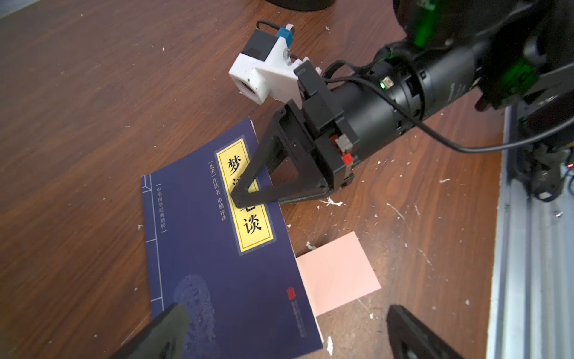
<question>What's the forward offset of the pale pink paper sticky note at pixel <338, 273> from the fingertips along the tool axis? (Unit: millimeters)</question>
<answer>71 mm forward.</answer>
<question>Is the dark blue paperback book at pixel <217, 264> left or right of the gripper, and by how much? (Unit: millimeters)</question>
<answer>55 mm left, approximately.</answer>
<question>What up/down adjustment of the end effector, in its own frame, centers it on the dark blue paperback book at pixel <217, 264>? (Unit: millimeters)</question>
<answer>Go 34 mm down.</answer>
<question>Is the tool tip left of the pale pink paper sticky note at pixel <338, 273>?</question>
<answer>Yep</answer>
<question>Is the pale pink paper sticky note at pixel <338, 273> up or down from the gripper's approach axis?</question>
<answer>It's down in the gripper's frame.</answer>
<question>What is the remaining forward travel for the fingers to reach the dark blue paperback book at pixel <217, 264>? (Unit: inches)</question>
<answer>That'd be 2.2 in.</answer>
